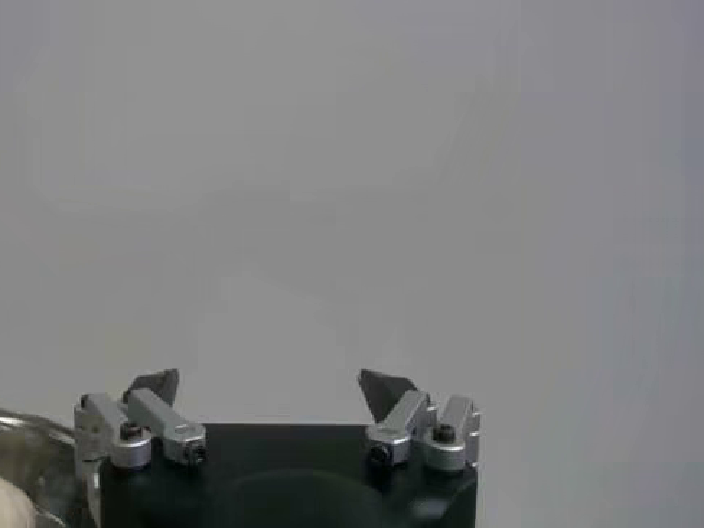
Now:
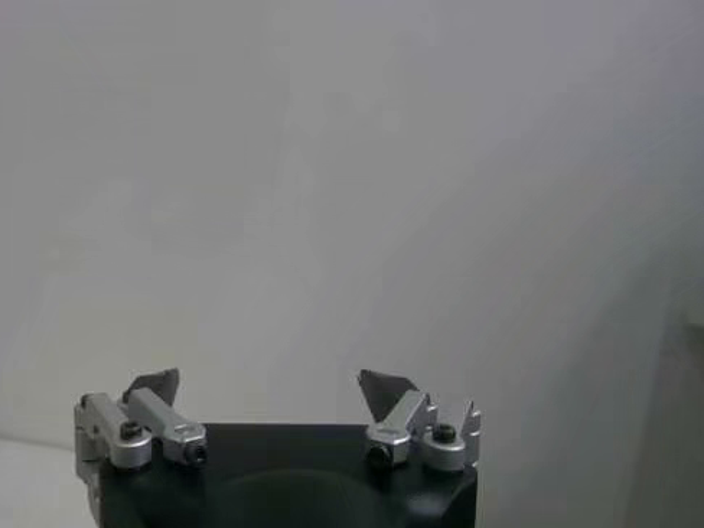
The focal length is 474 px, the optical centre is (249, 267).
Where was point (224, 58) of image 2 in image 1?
[453, 173]
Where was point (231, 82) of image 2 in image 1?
[462, 203]
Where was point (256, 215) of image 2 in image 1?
[493, 373]
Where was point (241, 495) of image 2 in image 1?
on the gripper
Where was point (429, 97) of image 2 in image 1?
out of view
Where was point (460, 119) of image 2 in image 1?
out of view
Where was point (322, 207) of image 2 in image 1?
[599, 373]
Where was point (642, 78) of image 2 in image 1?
out of view
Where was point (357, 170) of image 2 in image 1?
[660, 327]
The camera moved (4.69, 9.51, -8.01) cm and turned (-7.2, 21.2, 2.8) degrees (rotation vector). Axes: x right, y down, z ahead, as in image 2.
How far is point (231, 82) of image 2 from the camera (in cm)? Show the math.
Match in image 1: (462, 203)
Lens distortion: small
With the camera's turn undone = (462, 203) rotated by (7.2, -21.2, -2.8) degrees = (272, 143)
Shift in y = 143 − 82 = 61 px
Pixels from centre = 143 − 267 = -124 px
Depth = (focal length × move down − pixels from centre × move ahead) / shift = (474 × 9.51 − (-124) × (-8.01)) / 61 = (4507.74 − 993.24) / 61 = 3514.5 / 61 = 57.6 cm
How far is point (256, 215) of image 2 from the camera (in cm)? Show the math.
Match in image 1: (493, 373)
Lens distortion: small
With the camera's turn undone = (493, 373) rotated by (7.2, -21.2, -2.8) degrees = (300, 297)
Shift in y = 297 − 215 = 82 px
Pixels from centre = 297 − 267 = 30 px
Depth = (focal length × move down − pixels from centre × move ahead) / shift = (474 × 9.51 − 30 × (-8.01)) / 82 = (4507.74 − (-240.3)) / 82 = 4748.04 / 82 = 57.9 cm
